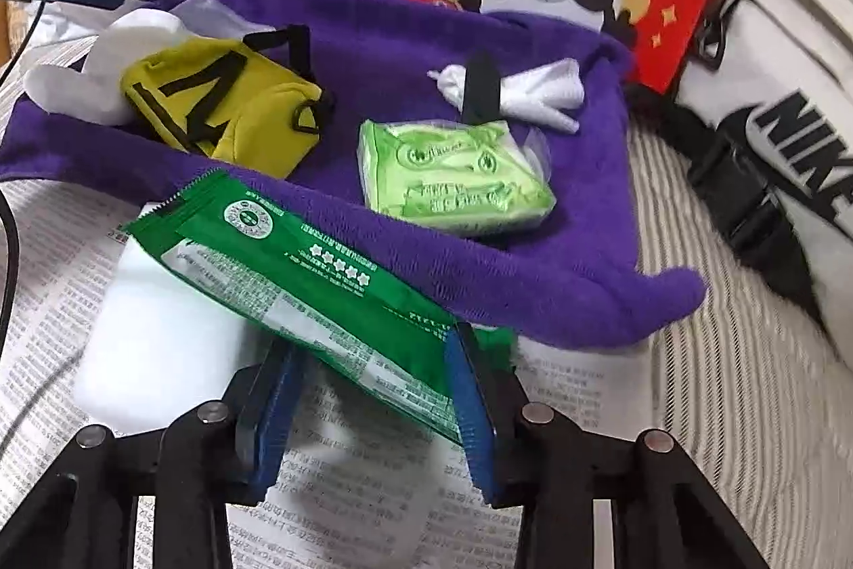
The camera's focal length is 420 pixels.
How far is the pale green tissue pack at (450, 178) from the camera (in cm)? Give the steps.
Physical span ≈ 7.4 cm
Edges: (361, 178), (543, 179)
Span in pixels = √((543 − 361)² + (179 − 178)²) = 182 px
Distance = focal length × physical span / span in pixels = 420 × 7.4 / 182 = 17.1 cm
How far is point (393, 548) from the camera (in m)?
0.098
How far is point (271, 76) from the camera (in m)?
0.201
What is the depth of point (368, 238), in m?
0.137
